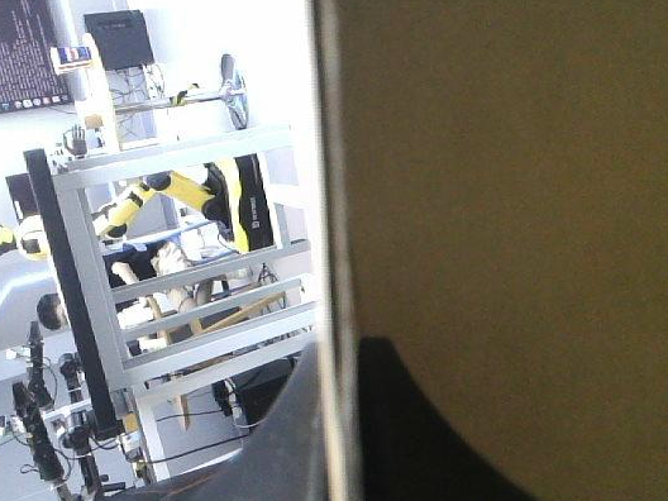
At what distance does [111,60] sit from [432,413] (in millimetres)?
4377

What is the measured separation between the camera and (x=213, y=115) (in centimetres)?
376.5

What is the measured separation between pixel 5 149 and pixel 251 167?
201.4 centimetres

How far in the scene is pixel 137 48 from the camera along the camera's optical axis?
13.302 ft

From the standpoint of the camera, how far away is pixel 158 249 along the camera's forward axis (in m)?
3.718

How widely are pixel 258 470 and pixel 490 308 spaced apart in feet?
0.263

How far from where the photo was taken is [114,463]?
233.9cm

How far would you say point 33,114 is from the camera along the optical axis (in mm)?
4067

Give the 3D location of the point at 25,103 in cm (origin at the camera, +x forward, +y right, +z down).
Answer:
(405.7, -198.1, -95.3)

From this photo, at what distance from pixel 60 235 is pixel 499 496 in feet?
5.016

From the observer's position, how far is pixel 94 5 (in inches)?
160.36

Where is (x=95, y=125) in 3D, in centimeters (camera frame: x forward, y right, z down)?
(312.6, -118.5, -62.3)

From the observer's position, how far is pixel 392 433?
84 mm

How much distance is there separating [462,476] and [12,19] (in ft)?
15.387

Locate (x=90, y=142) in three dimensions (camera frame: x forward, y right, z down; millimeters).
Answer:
(3183, -1231, -550)

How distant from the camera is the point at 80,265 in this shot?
1.494 meters

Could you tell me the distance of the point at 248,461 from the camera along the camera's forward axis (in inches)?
3.12
